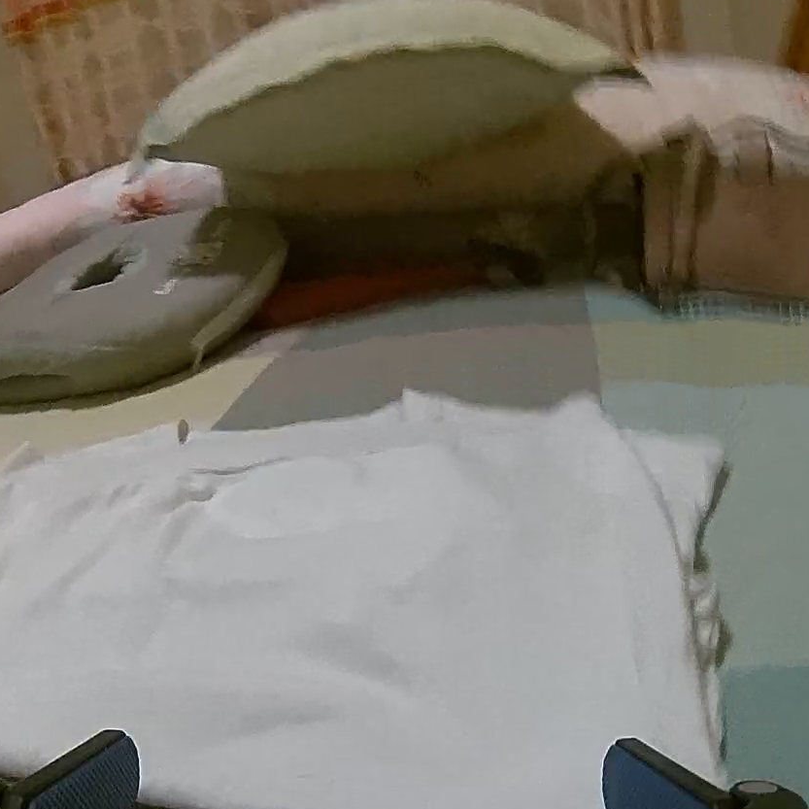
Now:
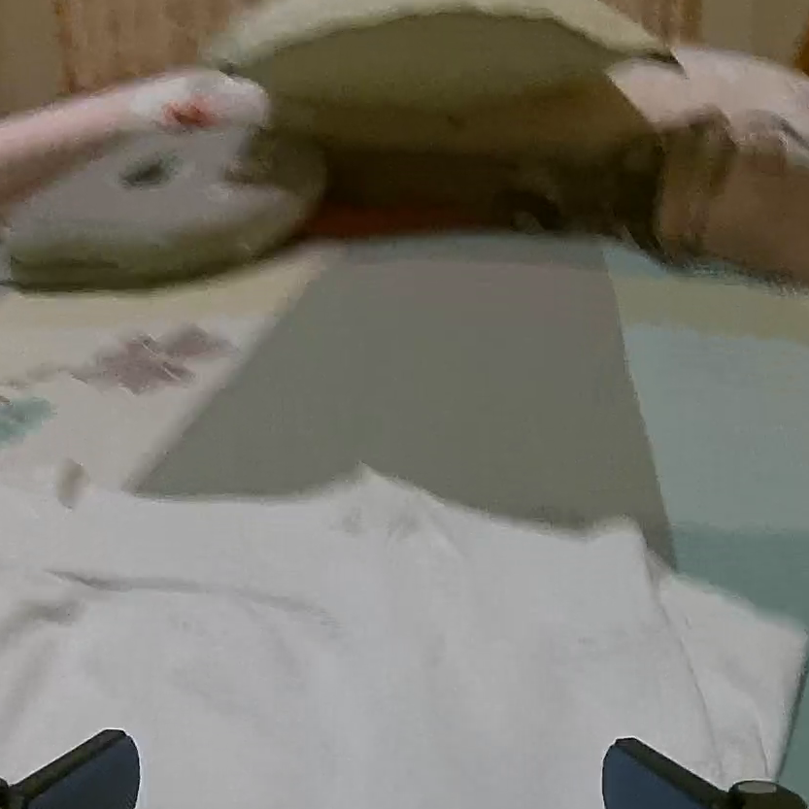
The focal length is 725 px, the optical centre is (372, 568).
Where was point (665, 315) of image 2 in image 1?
[653, 369]
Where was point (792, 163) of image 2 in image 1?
[781, 169]
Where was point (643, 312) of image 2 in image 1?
[626, 360]
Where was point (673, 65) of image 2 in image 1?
[638, 79]
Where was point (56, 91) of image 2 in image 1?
[45, 183]
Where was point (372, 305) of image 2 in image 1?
[320, 400]
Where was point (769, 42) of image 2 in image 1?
[754, 45]
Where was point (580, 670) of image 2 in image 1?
out of view
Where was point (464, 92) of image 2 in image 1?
[418, 142]
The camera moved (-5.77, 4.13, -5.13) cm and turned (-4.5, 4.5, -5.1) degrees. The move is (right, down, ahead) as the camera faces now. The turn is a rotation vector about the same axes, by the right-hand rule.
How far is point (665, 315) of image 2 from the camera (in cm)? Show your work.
Same point in image 1: (653, 369)
Lens distortion: too large to triangulate
Estimated depth ~ 47.6 cm
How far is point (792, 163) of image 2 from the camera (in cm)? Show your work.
Same point in image 1: (781, 169)
Lens distortion: too large to triangulate
Estimated depth ~ 50.8 cm
